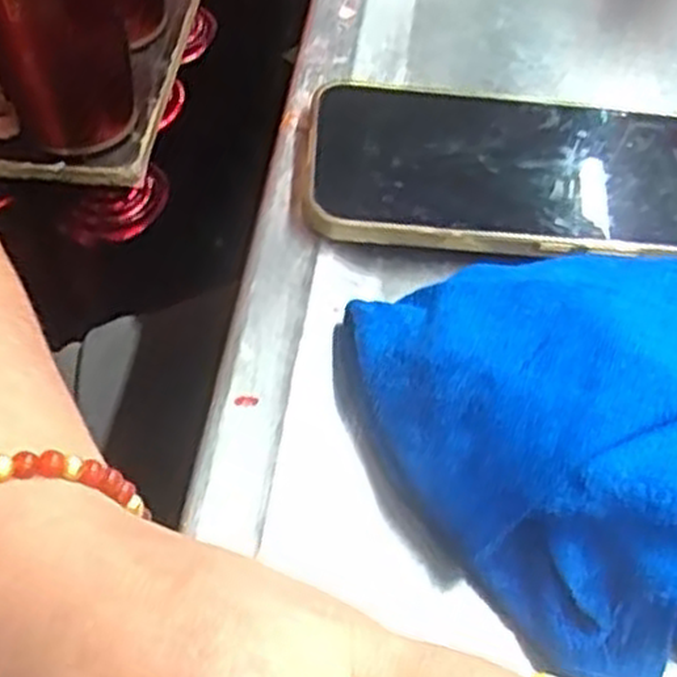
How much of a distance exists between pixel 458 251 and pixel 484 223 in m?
0.014

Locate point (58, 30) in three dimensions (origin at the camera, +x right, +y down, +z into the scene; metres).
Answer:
(-0.151, -0.166, 0.497)

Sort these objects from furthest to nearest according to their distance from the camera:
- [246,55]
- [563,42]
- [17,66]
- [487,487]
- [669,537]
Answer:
[246,55] → [17,66] → [563,42] → [487,487] → [669,537]

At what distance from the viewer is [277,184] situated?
0.330 m

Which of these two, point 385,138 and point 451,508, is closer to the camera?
point 451,508

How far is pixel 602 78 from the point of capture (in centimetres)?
38.3

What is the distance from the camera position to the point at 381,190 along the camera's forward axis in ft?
1.039

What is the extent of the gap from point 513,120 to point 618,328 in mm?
127

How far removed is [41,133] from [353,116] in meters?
0.298

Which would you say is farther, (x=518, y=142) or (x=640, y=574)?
(x=518, y=142)

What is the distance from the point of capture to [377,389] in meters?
0.267

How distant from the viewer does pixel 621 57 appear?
1.288 feet

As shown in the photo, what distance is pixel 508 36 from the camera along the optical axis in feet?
1.298

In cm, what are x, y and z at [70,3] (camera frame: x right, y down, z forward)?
(-14.2, -17.8, 48.8)

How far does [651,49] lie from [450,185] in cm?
14.3

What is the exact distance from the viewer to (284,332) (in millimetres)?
288

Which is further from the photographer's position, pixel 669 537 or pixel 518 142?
pixel 518 142

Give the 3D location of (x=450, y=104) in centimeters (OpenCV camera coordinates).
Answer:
(4.4, -9.1, 35.2)

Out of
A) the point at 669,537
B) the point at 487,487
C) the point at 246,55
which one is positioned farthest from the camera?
the point at 246,55

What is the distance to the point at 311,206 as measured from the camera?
0.313m

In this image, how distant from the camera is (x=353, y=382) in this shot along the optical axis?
0.906ft

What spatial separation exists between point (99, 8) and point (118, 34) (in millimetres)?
35

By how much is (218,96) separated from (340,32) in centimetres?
46.3
